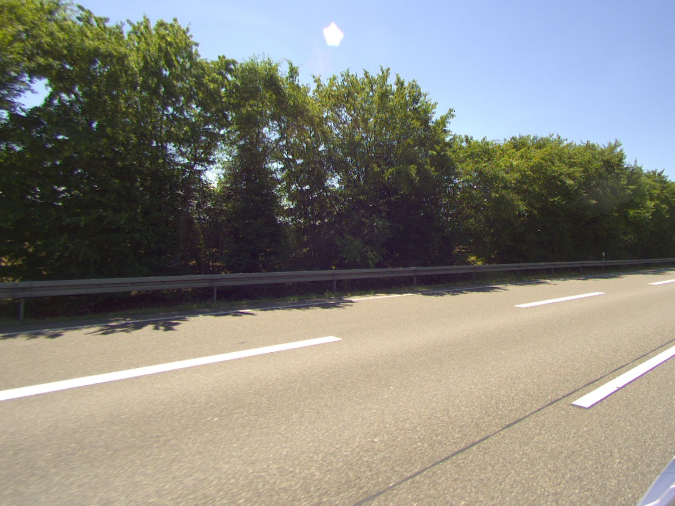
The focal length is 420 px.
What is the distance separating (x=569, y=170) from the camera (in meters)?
24.6

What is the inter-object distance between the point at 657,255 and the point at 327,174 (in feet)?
137

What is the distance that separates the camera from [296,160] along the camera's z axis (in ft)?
53.7

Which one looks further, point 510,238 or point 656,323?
point 510,238

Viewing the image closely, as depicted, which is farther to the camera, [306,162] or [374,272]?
[306,162]

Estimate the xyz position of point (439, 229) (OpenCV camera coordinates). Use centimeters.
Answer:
(482, -105, 1963)

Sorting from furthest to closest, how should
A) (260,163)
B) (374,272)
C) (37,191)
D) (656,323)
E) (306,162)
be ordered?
1. (306,162)
2. (374,272)
3. (260,163)
4. (37,191)
5. (656,323)

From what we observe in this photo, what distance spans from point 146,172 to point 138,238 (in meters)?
1.94

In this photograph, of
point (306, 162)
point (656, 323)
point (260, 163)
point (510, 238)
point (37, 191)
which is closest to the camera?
point (656, 323)

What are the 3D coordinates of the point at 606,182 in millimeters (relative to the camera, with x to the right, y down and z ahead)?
(18842, -4774, 28777)

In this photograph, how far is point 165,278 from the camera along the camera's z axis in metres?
10.3

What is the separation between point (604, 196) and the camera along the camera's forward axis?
97.8ft

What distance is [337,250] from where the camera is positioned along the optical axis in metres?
17.5

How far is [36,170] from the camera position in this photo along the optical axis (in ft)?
33.1

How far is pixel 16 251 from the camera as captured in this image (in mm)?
10250

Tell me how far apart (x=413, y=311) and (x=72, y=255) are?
918 centimetres

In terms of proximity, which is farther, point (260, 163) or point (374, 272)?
point (374, 272)

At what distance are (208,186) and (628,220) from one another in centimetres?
3846

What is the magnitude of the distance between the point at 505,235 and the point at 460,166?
6.11 meters

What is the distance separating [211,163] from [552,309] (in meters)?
11.0

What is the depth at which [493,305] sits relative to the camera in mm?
10634

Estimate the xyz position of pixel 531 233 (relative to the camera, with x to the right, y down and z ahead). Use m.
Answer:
(12.45, -1.21, 26.50)

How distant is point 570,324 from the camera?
8.10m
